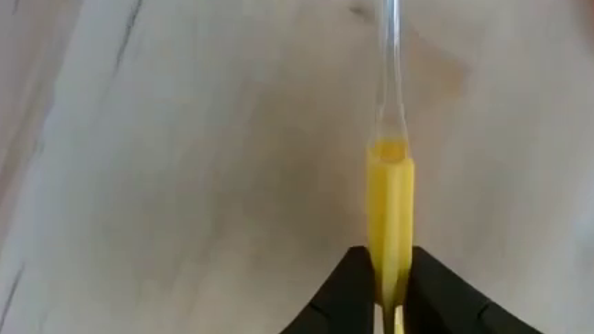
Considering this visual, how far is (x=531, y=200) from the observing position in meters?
0.114

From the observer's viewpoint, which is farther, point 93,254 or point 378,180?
point 93,254

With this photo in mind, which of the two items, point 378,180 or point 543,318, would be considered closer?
point 378,180

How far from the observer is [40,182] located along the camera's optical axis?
114 millimetres

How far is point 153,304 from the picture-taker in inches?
4.62

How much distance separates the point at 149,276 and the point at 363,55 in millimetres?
77

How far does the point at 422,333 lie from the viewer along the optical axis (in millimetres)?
78

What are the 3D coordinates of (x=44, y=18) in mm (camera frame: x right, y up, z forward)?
(-57, 33, 111)

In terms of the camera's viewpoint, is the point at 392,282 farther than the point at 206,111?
No

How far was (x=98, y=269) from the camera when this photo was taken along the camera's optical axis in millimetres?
116

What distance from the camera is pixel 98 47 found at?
0.365 ft

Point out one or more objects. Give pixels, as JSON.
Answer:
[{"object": "clear-bladed utensil", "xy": [392, 18]}]

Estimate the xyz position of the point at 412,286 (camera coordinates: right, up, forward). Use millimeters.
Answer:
(22, -23, 84)

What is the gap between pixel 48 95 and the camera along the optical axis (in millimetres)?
113

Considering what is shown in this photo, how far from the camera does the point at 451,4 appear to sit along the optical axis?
11.0 cm

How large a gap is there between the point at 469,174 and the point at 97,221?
0.094 meters

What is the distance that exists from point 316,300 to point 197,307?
5.2 centimetres

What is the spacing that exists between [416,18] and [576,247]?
76mm
